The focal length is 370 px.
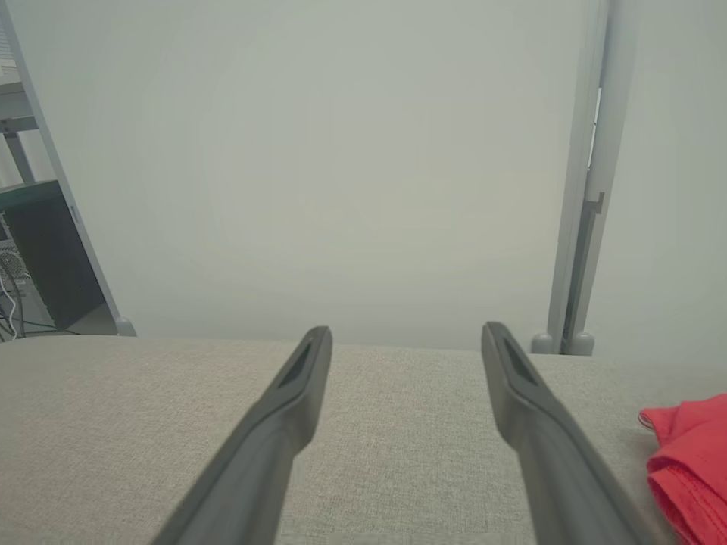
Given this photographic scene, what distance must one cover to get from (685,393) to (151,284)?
0.934 meters

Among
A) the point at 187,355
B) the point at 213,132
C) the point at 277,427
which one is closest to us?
the point at 277,427

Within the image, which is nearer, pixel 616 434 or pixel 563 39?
pixel 616 434

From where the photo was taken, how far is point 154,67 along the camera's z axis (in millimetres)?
676

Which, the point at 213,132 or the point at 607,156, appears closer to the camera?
the point at 607,156

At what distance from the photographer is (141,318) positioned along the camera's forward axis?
2.941ft

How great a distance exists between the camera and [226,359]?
1.504 ft

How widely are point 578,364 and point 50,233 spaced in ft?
5.479

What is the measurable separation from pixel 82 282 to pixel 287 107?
1321mm

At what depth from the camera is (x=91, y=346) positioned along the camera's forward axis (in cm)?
53.7

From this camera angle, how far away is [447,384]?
14.15 inches

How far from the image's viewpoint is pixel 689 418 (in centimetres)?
22.4

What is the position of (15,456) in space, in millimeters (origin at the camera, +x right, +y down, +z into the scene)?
(-296, 157, 323)

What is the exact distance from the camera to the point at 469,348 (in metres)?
0.711

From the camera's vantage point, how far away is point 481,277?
0.658 m

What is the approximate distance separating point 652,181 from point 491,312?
1.077ft

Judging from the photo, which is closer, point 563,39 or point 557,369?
point 557,369

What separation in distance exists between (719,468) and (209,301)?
2.740 feet

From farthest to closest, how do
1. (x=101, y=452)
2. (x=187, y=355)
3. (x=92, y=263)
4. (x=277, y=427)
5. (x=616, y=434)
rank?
(x=92, y=263) > (x=187, y=355) > (x=101, y=452) > (x=616, y=434) > (x=277, y=427)

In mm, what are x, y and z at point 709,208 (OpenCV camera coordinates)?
(538, -103, 529)

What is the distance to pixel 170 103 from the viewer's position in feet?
2.272

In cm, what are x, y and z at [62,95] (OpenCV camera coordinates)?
(-54.5, -32.0, 73.9)

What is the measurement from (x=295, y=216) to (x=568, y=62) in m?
0.495
